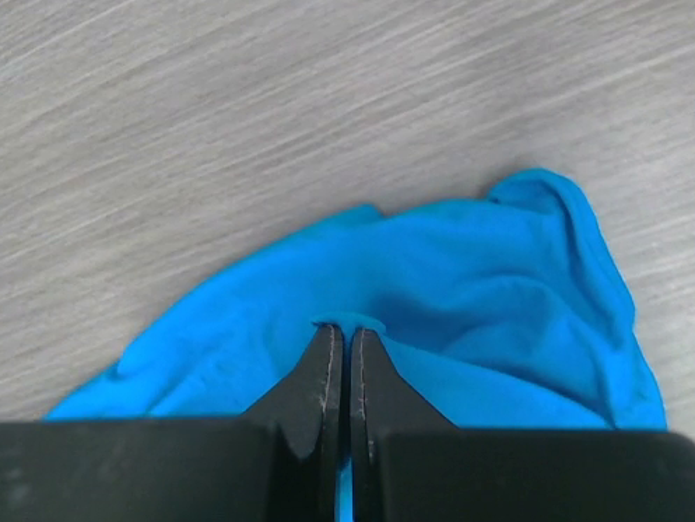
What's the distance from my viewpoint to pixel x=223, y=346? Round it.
29 centimetres
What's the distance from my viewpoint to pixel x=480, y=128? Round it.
26 centimetres
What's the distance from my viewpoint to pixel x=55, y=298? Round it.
32 centimetres
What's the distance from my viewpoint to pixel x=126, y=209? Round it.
30 centimetres
